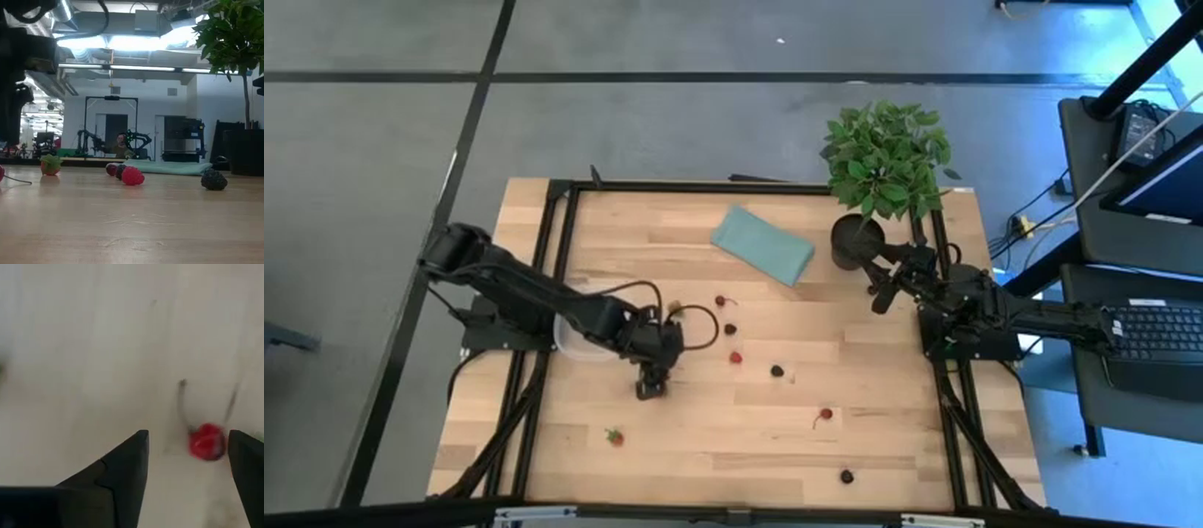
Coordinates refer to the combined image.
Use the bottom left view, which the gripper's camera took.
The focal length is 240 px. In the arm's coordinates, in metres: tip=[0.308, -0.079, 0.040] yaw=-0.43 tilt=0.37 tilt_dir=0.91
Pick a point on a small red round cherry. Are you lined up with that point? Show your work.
Small red round cherry: at (208, 442)
Spot straight below the gripper: (169, 428)
Error right in the picture: about 0.022 m
Error up in the picture: about -0.007 m
Picture right, in the arm's axes = (cos(yaw), sin(yaw)) = (cos(-0.43), sin(-0.43)) = (0.909, -0.417)
Picture up, in the arm's axes = (-sin(yaw), cos(yaw)) = (0.417, 0.909)
Move = error right * picture right + error up * picture up = 0.022 * (0.909, -0.417) + (-0.007) * (0.417, 0.909) = (0.017, -0.016) m
Target = tip + move = (0.308, -0.079) + (0.017, -0.016) = (0.325, -0.095) m
Distance to move = sqrt(0.017^2 + (-0.016)^2) = 0.023 m
Lined up (within 0.02 m)? 0.023 >= 0.02, so no
